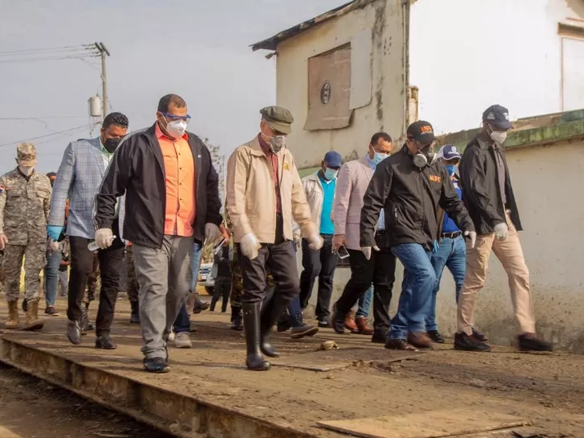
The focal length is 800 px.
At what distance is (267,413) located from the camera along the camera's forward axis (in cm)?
400

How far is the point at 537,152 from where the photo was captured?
871 centimetres

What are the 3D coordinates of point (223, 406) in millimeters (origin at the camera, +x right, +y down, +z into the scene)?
(-358, 975, 4175)

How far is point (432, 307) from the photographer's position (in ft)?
27.3

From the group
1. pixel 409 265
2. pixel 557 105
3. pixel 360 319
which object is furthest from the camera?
pixel 557 105

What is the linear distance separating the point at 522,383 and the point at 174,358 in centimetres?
266

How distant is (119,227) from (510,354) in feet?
11.7

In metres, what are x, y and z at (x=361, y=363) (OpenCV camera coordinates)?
(0.50, 1.05, 5.82)

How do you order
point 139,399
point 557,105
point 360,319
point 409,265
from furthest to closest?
1. point 557,105
2. point 360,319
3. point 409,265
4. point 139,399

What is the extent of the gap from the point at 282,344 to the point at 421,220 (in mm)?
1729

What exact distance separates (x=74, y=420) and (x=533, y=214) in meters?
5.36

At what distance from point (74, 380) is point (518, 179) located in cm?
534

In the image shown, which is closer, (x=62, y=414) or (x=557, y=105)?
(x=62, y=414)

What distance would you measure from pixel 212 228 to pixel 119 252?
1.55m

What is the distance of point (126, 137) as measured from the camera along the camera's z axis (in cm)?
589

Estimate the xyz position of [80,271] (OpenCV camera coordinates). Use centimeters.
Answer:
(-190, 47, 724)

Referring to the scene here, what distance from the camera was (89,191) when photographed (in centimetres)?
731

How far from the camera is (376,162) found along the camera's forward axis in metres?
8.59

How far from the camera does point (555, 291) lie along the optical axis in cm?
844

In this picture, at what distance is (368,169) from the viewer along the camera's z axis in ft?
27.8

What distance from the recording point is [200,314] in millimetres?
12451

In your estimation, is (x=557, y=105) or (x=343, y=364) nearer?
(x=343, y=364)

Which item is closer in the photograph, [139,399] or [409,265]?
[139,399]
